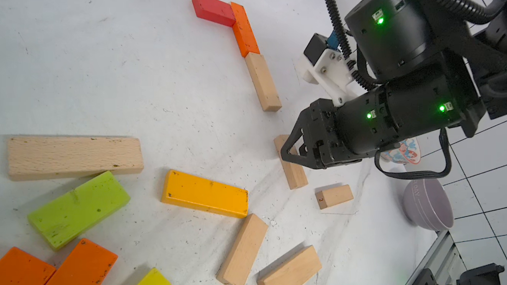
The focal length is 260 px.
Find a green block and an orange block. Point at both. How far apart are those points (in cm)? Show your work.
Green block: pixel (79, 209), depth: about 19.6 cm
Orange block: pixel (245, 34), depth: about 40.3 cm
Gap in the image plane: about 25.3 cm
Depth gap = 40.3 - 19.6 = 20.7 cm
Distance = sqrt(gap in the image plane^2 + depth gap^2) = sqrt(25.3^2 + 20.7^2) = 32.7 cm
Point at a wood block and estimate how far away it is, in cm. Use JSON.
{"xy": [263, 81], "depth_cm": 39.2}
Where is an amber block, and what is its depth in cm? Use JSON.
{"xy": [205, 192], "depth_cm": 26.7}
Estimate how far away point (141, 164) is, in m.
0.237
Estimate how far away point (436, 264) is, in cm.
55.4
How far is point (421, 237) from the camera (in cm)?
56.4
